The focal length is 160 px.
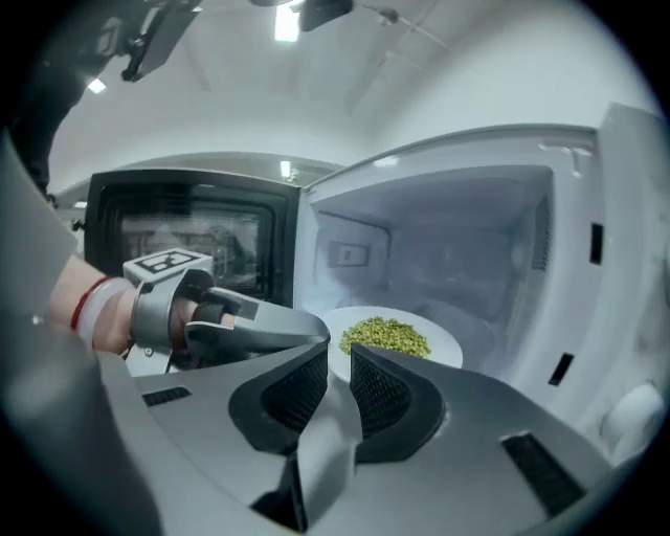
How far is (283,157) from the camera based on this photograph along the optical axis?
75.86 inches

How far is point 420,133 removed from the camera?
123.4 centimetres

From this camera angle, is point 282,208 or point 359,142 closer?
point 282,208

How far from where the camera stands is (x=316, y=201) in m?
0.232

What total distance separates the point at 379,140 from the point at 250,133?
6.153ft

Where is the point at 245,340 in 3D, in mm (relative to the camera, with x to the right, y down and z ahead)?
(-60, 49, 92)

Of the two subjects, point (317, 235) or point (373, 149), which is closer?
point (317, 235)

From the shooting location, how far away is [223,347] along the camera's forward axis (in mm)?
89

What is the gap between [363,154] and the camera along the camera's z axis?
2161 mm

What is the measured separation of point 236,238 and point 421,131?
1.976 meters

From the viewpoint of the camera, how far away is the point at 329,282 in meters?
0.324

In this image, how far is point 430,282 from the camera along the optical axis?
0.349 meters

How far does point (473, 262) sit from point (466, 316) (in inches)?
4.57

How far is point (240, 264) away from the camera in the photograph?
0.226 meters

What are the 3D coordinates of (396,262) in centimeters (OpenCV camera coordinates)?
(16.7, -1.2, 41.7)

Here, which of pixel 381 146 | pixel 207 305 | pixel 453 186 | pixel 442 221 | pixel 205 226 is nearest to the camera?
pixel 207 305

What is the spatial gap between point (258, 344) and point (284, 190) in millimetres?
223

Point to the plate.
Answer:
(445, 342)
